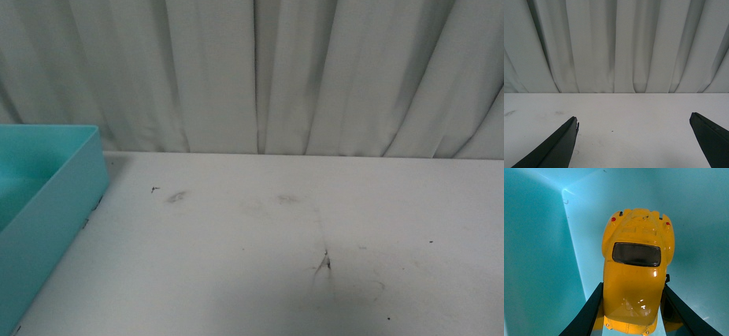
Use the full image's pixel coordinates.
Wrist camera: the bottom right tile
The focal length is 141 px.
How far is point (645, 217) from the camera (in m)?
0.085
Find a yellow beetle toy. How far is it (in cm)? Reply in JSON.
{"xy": [637, 273], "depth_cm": 7.6}
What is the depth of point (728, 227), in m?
0.142
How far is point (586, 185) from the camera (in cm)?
19.5
